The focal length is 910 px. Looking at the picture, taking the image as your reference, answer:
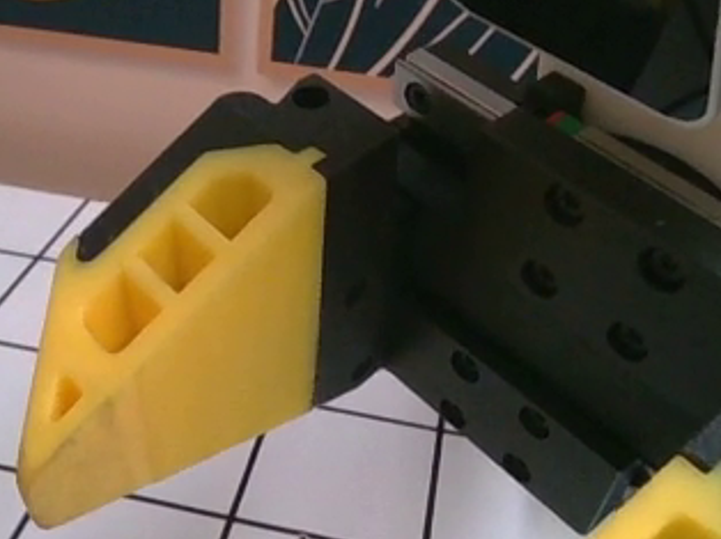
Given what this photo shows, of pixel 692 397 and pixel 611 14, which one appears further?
pixel 692 397

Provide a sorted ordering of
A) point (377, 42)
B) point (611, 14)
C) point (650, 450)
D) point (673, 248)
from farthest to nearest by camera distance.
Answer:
1. point (377, 42)
2. point (650, 450)
3. point (673, 248)
4. point (611, 14)

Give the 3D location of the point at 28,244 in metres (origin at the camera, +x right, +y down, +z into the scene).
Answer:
(-0.245, -0.019, 0.653)

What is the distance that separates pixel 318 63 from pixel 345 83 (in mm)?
26

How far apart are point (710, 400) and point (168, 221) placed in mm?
82

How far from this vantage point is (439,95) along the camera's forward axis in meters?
0.154

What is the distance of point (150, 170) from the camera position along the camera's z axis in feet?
0.458

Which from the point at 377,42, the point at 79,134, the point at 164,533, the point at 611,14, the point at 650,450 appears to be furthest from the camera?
the point at 79,134

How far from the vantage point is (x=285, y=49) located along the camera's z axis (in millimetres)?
706

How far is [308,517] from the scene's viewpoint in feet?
1.526

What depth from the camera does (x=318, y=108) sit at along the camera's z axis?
0.144 meters

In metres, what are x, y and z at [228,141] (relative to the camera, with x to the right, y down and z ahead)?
(-0.021, -0.020, 0.140)

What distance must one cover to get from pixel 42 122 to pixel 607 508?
700mm

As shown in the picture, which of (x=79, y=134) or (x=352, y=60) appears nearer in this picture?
(x=352, y=60)

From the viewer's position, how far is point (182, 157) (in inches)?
5.51

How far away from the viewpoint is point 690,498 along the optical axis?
0.103m

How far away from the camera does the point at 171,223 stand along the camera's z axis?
135 millimetres

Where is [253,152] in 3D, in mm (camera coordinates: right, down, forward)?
(-16, -18, 139)

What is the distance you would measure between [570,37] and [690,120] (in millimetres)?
17

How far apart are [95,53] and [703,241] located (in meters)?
0.679

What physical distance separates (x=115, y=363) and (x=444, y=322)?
67mm

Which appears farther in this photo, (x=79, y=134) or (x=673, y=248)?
(x=79, y=134)

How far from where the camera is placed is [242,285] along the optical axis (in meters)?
0.132
